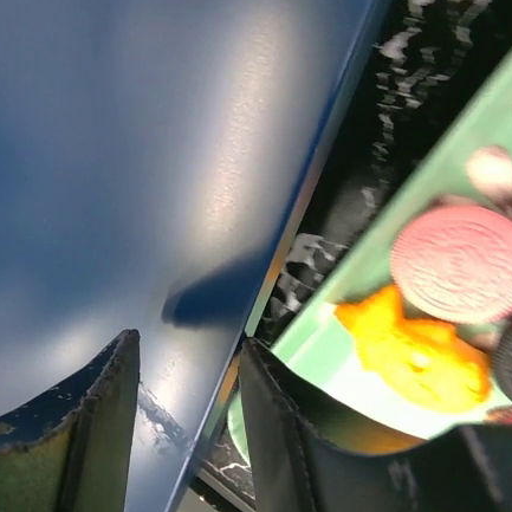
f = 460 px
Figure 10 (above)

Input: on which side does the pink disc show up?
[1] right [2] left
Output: 1
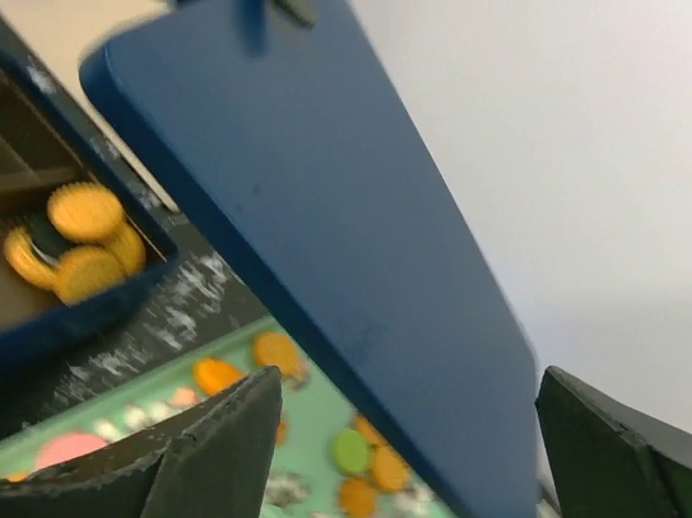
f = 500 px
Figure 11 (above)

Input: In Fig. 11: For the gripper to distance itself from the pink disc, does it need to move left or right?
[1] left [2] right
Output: 2
